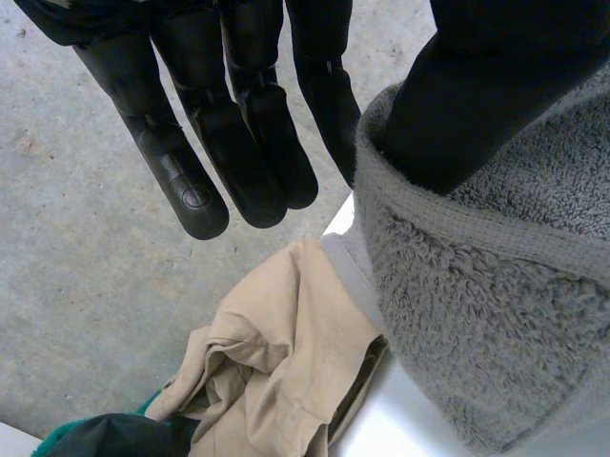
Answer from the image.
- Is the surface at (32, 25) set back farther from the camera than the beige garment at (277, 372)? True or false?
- True.
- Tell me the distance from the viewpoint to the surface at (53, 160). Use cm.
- 49.7 centimeters.
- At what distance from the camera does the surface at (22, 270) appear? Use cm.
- Around 49.4 centimeters.
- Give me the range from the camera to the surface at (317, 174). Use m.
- It's 0.600 meters away.
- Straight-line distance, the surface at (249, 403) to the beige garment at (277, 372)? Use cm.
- It's about 4.6 centimeters.
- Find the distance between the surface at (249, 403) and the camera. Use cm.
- 34.6 centimeters from the camera.
